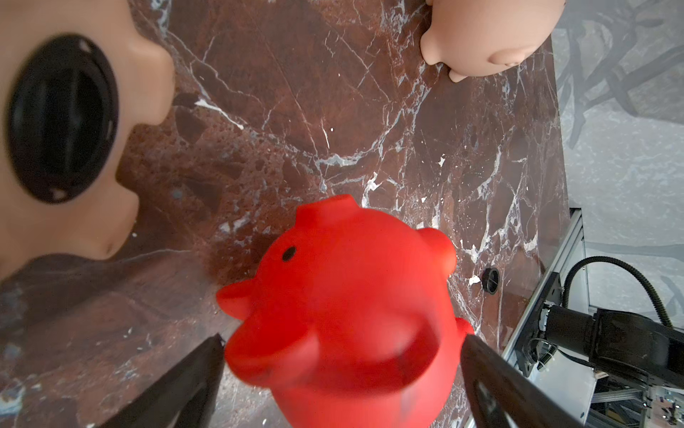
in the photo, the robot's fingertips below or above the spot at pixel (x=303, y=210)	below
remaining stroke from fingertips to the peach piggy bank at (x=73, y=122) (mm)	10
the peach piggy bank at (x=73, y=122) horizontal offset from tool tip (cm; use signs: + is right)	-7.7
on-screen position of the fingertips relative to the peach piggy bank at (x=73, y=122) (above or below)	below
